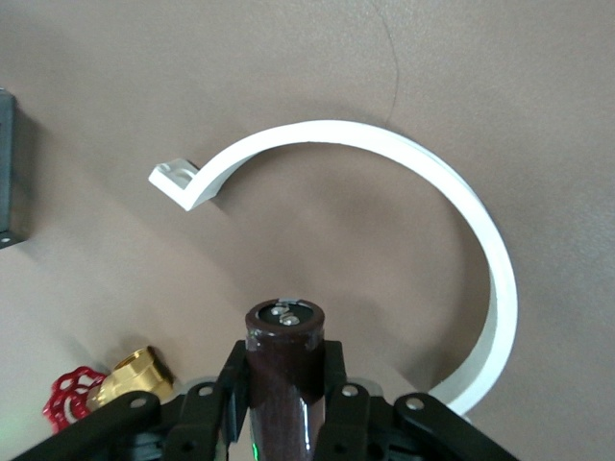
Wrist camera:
Prompt: Quick one: depth of the surface at x=256, y=84 (cm)? Just the number.
Response: 16.8

Prompt: how much farther is the surface at x=26, y=288 compared to the surface at x=321, y=185
Answer in cm. Just the number.
Response: 9.5

Prompt: Need to know the nearer one: the surface at x=311, y=425 or the surface at x=277, y=292.
Response: surface at x=311, y=425

Prompt: Camera distance of the surface at x=188, y=386 (cm)? Just the number.
Response: 24.3

Prompt: What is the distance between the camera and the surface at x=451, y=22 (cm)? Just the number.
Response: 13.8

